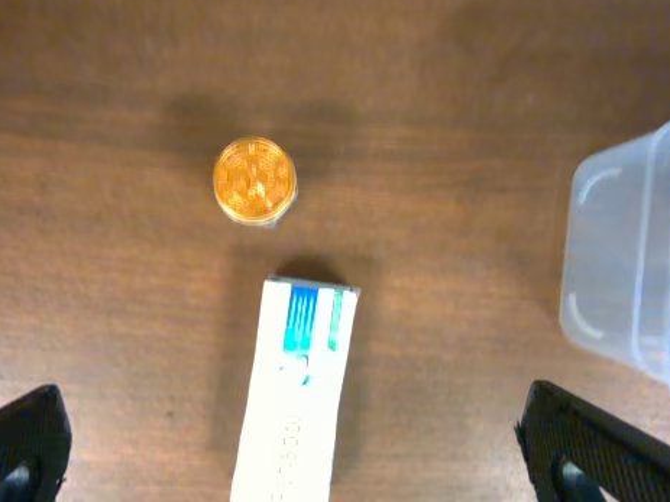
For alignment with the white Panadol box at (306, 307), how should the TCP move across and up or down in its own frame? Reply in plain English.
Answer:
To center the white Panadol box at (306, 307) on the tool axis, the gripper moves 0.3 centimetres to the right and 6.2 centimetres down.
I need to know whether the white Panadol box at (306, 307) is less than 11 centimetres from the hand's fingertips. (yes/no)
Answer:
no
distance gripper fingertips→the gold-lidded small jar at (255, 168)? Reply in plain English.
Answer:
The gold-lidded small jar at (255, 168) lies roughly 14.7 centimetres from the fingertips.
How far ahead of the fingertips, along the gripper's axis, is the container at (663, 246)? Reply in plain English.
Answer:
Looking down the gripper's axis, the fingertips are behind the container at (663, 246) by 11.5 centimetres.
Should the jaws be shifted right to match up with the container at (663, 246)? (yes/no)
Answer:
yes
